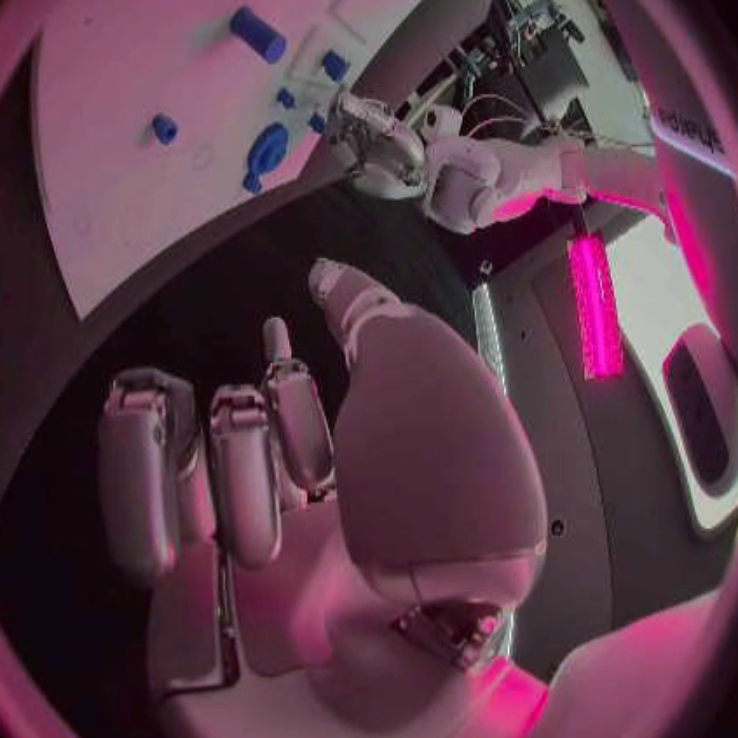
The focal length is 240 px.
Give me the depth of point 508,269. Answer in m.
2.38 meters

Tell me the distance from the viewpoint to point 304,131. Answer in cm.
27 centimeters

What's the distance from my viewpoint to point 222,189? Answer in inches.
8 inches

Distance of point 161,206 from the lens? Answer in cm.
14 centimeters

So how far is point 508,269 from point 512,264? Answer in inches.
3 inches

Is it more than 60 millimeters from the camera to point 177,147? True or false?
true

